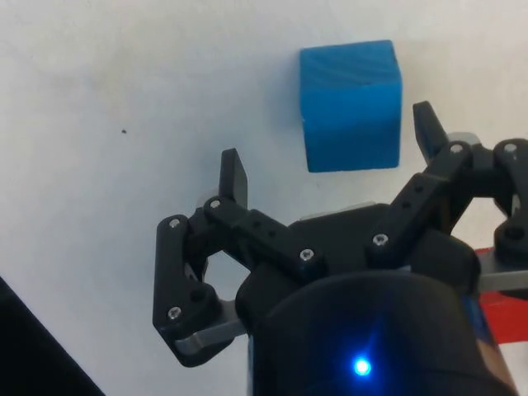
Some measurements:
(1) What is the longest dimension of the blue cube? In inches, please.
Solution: Approx. 2.7 inches.
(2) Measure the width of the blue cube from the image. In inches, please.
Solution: Approx. 1.9 inches.
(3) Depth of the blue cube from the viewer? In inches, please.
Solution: Approx. 9.5 inches.
